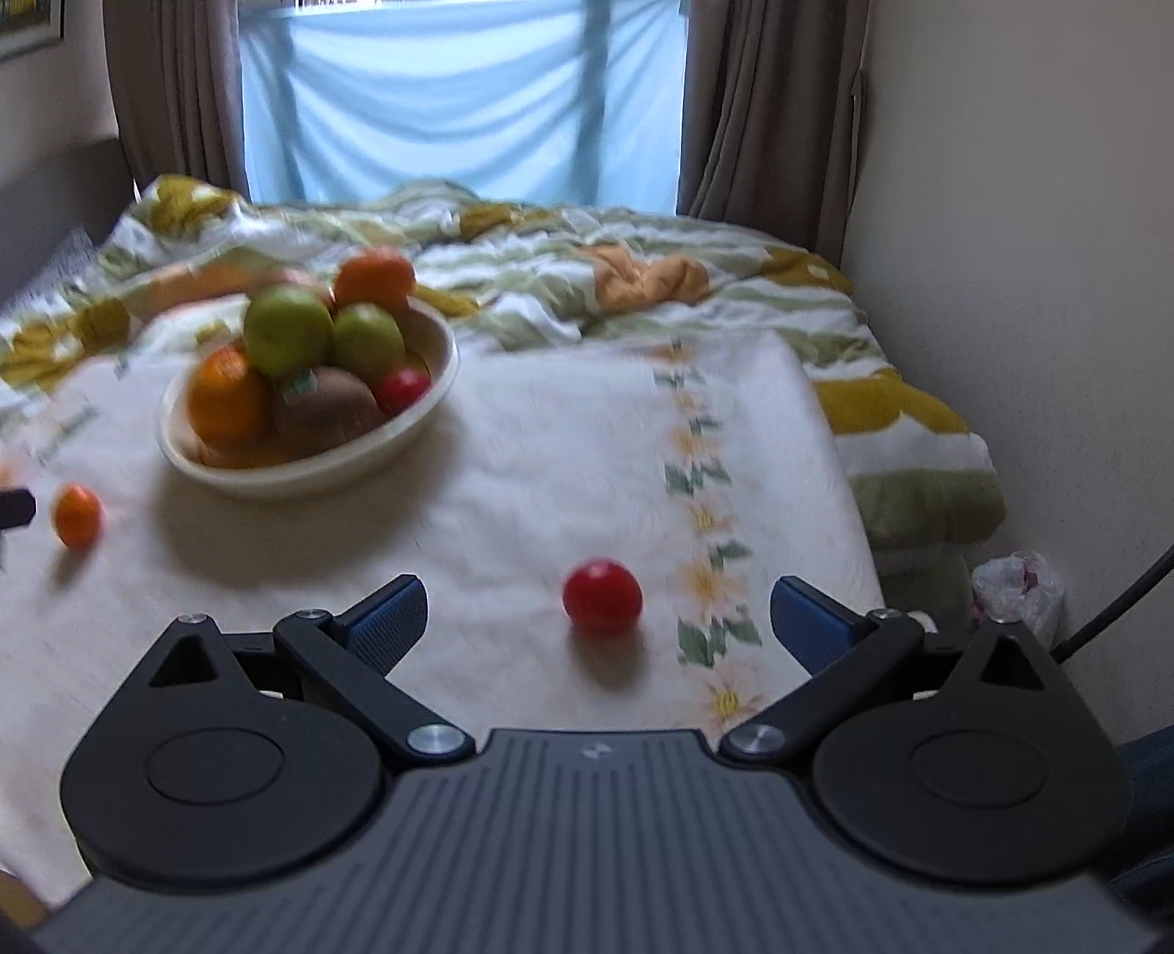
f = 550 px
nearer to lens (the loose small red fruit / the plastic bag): loose small red fruit
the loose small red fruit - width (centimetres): 3.1
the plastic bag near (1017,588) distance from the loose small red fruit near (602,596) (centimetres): 63.9
